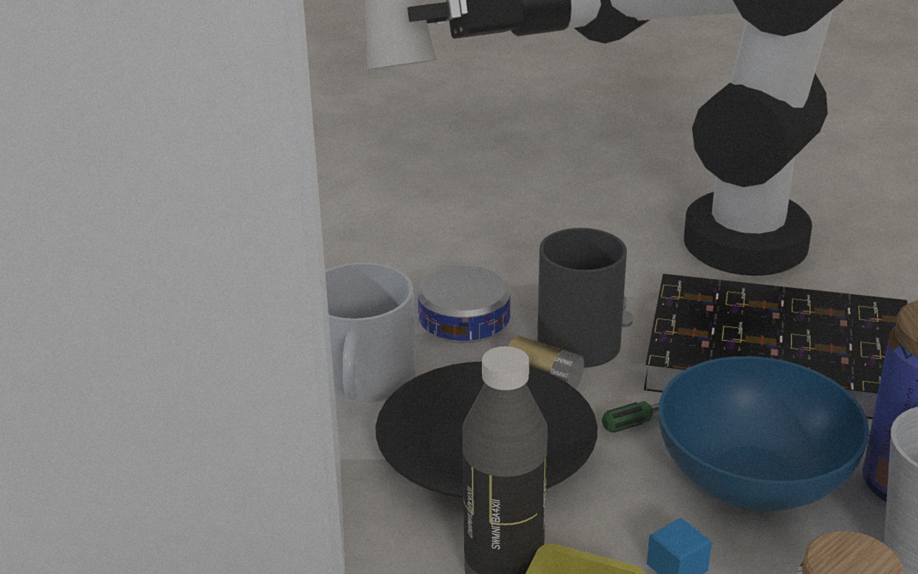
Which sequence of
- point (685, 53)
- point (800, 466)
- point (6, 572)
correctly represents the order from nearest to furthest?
point (6, 572) < point (800, 466) < point (685, 53)

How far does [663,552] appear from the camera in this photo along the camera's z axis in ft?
2.919

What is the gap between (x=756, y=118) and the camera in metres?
1.163

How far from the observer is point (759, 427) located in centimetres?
102.8

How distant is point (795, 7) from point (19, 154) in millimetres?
688

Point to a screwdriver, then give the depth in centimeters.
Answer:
(628, 416), 103.5 centimeters

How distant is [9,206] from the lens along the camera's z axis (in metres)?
0.695

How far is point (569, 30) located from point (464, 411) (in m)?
0.897

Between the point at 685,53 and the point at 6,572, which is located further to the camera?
the point at 685,53

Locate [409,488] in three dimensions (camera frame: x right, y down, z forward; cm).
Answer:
(-3.8, 15.6, 98.6)

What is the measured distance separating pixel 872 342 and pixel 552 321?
0.902 ft

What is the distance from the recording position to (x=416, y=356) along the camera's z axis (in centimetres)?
113.5

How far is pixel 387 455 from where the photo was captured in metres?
0.982

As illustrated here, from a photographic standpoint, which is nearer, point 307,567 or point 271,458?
point 271,458

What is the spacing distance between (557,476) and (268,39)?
1.452ft

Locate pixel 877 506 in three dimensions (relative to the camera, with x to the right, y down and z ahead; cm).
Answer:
(31.5, 16.6, 96.1)

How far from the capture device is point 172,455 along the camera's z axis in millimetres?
797

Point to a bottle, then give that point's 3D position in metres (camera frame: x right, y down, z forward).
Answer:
[503, 469], at (0.029, 0.118, 0.828)

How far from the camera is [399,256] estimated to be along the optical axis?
1.284 metres
